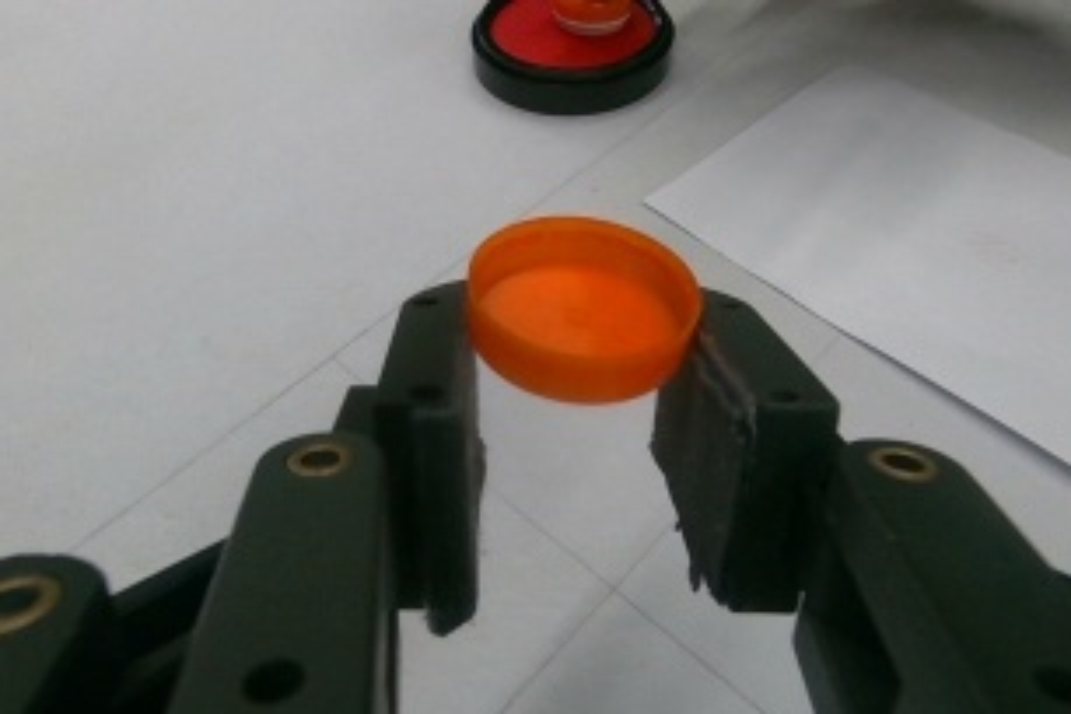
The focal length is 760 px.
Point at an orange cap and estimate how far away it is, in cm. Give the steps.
Position in the image: (582, 292)
Endpoints: (470, 309), (701, 309)
Apparent size = 701 − 470 = 231 px
Physical size ≈ 3.3 cm
Depth = focal length × physical size ÷ apparent size = 760 × 3.3 ÷ 231 = 10.9 cm
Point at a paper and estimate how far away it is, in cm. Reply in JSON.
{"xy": [1044, 288], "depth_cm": 19.4}
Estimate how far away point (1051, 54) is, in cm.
25.5
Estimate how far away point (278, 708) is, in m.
0.05
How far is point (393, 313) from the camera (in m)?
0.20
